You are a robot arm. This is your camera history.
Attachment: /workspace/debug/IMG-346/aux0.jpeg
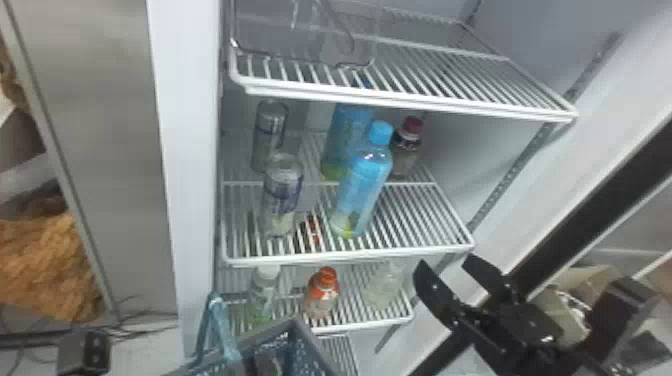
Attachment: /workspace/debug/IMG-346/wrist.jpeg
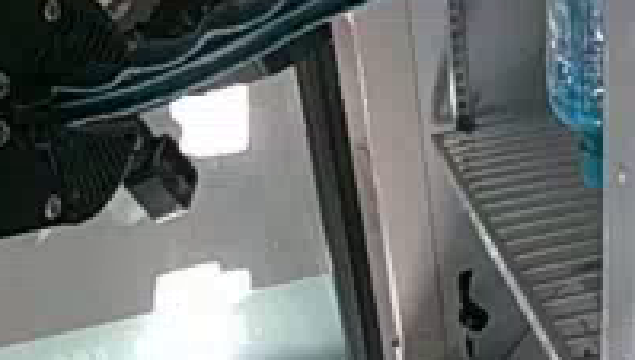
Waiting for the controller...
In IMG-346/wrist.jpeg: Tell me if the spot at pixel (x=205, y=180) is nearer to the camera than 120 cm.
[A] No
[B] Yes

B

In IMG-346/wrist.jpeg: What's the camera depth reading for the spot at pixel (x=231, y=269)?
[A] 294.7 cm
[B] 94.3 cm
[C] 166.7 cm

B

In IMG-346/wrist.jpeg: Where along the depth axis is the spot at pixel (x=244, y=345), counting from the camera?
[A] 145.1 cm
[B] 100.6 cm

B

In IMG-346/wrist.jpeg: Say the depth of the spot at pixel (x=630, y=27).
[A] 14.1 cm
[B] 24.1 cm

A

